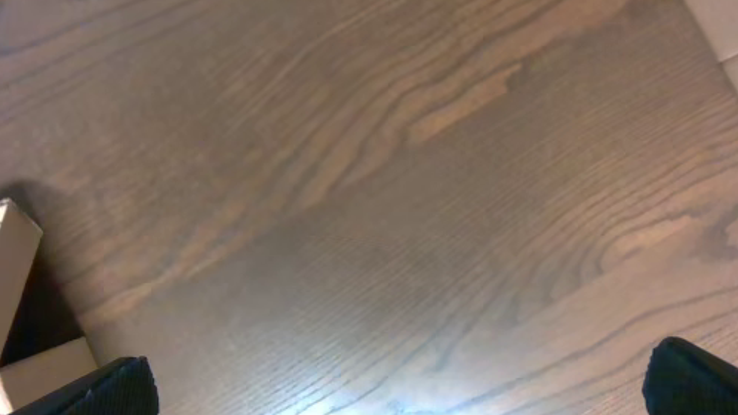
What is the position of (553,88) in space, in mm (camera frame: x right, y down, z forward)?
(161, -104, 415)

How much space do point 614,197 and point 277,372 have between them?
1.084 feet

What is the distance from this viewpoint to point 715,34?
16.32 inches

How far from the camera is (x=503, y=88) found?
416 mm

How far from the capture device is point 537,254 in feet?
1.357

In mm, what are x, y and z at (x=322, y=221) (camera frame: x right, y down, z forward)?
(-40, 12, 416)

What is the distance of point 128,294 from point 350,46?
0.287m

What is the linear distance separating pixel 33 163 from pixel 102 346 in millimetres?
168

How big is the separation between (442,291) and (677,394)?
334 mm

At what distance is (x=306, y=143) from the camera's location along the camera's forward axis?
1.369 feet

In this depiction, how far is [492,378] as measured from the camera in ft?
1.355

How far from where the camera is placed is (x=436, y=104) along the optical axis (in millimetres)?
416

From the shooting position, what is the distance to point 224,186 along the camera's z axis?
0.418 metres

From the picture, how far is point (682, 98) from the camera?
0.414m

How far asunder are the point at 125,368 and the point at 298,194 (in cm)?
33.3

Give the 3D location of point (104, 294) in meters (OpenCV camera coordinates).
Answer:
(-0.228, 0.075, 0.418)

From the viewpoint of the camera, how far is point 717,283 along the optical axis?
0.412 metres

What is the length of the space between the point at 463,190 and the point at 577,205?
3.98 inches
